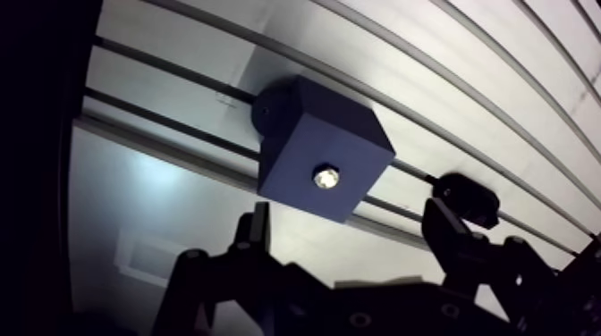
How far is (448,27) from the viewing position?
0.24 m

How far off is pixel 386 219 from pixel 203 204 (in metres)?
0.20

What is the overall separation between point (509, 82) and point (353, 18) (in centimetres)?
16.7

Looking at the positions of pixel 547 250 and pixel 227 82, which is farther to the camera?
pixel 547 250

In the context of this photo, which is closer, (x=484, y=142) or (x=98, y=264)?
(x=484, y=142)

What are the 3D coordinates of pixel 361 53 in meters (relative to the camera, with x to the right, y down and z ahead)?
(0.059, -0.095, 0.259)

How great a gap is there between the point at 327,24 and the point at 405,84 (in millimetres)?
86

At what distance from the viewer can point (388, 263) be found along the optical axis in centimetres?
40.0

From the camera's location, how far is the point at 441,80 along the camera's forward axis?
0.895ft

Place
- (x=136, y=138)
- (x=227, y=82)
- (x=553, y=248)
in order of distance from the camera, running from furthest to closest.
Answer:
(x=553, y=248) → (x=136, y=138) → (x=227, y=82)

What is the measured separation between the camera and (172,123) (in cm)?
29.4

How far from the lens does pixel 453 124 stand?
299 millimetres

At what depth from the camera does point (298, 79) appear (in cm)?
26.0

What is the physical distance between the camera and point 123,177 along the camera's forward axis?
1.005ft

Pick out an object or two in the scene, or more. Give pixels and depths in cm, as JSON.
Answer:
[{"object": "blue plastic block", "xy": [295, 164], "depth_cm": 23.5}]

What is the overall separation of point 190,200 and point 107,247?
0.463 feet

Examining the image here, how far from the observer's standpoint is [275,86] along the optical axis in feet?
0.90

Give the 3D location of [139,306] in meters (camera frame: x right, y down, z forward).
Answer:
(-0.216, 0.199, 0.442)
